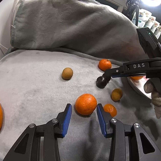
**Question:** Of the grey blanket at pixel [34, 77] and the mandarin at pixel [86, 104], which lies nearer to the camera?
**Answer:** Closer: the mandarin

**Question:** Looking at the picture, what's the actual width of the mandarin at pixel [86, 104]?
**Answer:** The mandarin at pixel [86, 104]: about 3.3 cm.

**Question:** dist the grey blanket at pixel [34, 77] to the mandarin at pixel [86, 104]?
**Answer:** Best guess: 12.7 cm.

